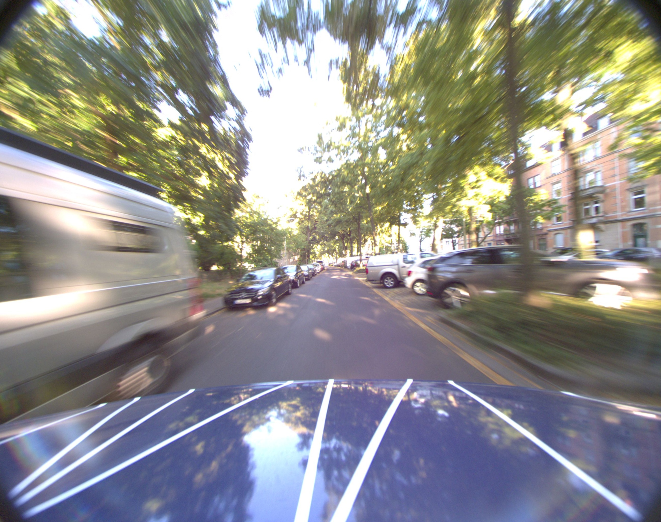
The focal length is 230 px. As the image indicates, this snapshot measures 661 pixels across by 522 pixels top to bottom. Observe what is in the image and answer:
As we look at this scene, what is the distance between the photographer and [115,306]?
2.40 metres

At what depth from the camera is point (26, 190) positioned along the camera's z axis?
1.91 metres

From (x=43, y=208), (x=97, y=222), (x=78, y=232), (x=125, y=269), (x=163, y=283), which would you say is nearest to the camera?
(x=43, y=208)

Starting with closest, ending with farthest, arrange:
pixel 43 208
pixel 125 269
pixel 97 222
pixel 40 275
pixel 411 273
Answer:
1. pixel 40 275
2. pixel 43 208
3. pixel 97 222
4. pixel 125 269
5. pixel 411 273

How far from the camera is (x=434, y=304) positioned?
7.69 meters

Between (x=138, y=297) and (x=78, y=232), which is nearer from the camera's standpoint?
(x=78, y=232)

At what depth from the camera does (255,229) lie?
602 inches

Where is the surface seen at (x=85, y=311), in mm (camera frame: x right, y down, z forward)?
(-2247, 438, 2114)

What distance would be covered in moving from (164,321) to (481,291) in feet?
21.3

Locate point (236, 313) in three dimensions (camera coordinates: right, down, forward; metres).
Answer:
(-3.46, 1.81, 8.40)

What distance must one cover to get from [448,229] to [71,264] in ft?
158

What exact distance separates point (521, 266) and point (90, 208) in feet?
18.7

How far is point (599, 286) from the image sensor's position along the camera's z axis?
193 inches

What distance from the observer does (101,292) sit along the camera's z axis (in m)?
2.31

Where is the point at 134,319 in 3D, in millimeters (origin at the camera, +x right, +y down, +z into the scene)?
(-2211, 622, 2596)

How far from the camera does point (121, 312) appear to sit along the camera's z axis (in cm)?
244

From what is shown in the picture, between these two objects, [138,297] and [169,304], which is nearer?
[138,297]

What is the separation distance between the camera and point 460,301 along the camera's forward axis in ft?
20.0

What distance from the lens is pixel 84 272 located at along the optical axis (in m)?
2.19

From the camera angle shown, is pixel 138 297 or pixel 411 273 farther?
pixel 411 273

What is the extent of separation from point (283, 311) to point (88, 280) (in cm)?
613

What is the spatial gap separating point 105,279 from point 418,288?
8694 millimetres

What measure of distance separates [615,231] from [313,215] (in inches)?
1632
